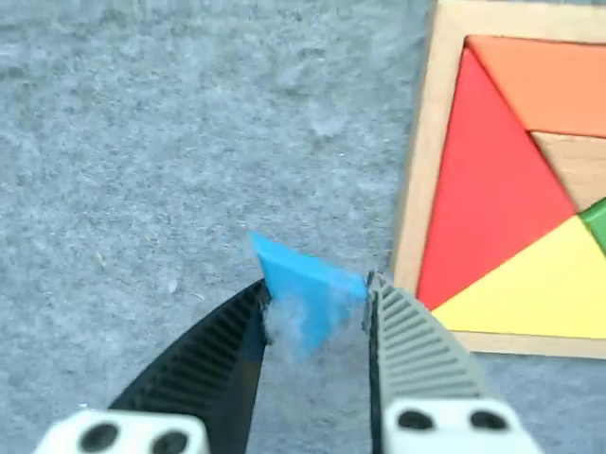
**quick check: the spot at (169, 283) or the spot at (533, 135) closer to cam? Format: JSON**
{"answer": "spot at (533, 135)"}

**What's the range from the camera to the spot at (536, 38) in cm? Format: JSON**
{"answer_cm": 12.7}

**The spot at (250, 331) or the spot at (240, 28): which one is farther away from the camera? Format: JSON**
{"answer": "spot at (240, 28)"}

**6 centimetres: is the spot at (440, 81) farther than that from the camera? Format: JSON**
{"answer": true}

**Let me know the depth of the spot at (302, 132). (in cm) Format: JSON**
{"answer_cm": 14.8}

